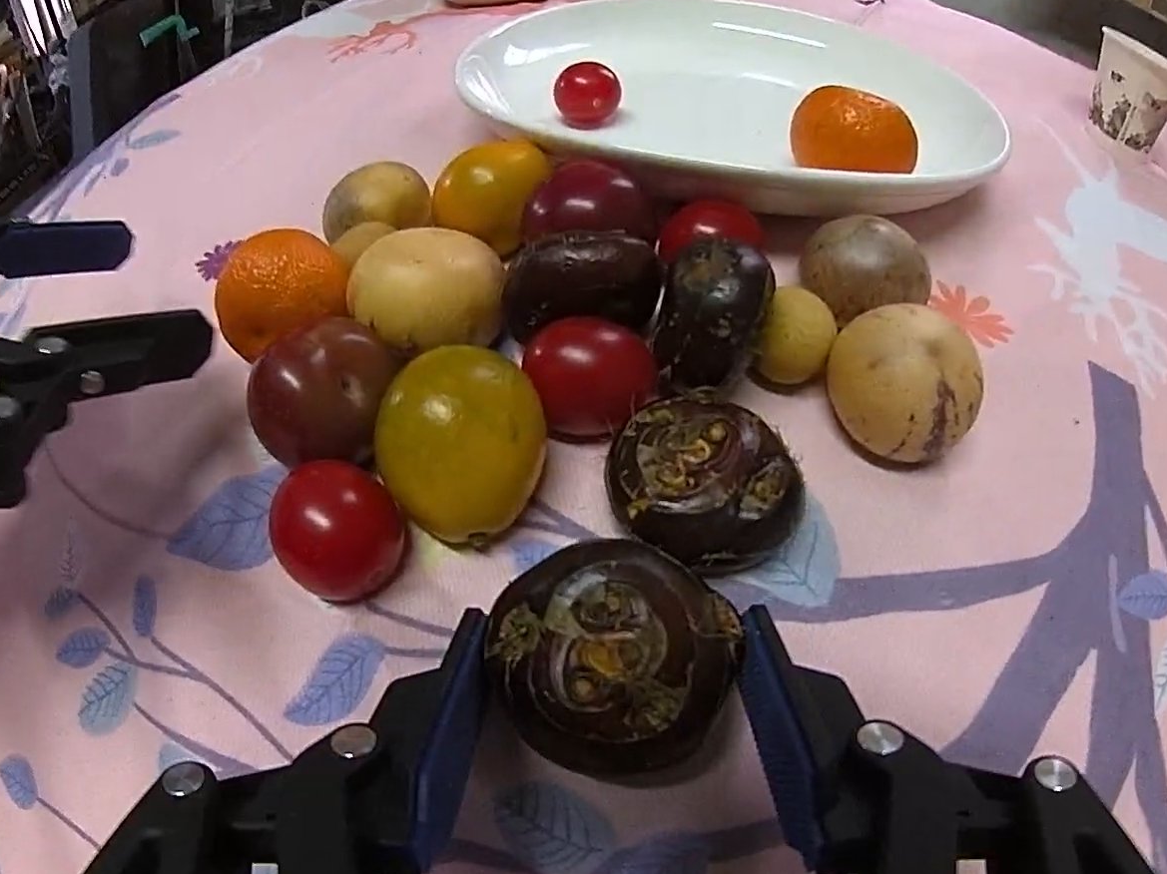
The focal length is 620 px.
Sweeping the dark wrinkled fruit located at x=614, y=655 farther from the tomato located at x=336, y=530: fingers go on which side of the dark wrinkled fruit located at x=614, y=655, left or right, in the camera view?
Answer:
left
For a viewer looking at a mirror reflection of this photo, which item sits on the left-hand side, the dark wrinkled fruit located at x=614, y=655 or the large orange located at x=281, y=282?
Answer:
the dark wrinkled fruit
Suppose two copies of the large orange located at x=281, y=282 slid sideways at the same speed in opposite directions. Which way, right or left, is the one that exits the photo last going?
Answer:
right
